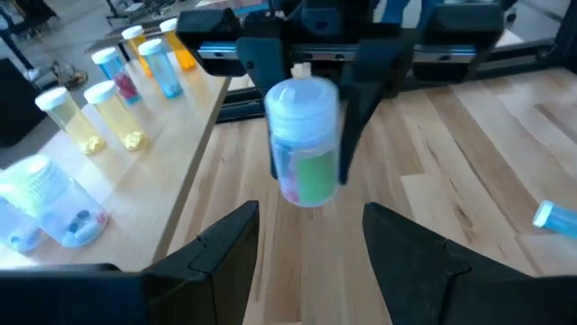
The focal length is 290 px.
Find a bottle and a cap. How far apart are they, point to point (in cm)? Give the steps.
Bottle: at (55, 102), depth ≈ 25.4 cm
Cap: at (103, 90), depth ≈ 24.6 cm
Offset in the image plane ≈ 4.8 cm
Depth offset = 25.4 - 24.6 = 0.8 cm
Total distance = sqrt(offset in the image plane^2 + depth offset^2) = sqrt(4.8^2 + 0.8^2) = 4.9 cm
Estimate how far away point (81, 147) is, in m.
0.290
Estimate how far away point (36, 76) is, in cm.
305.7
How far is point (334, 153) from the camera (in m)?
0.148
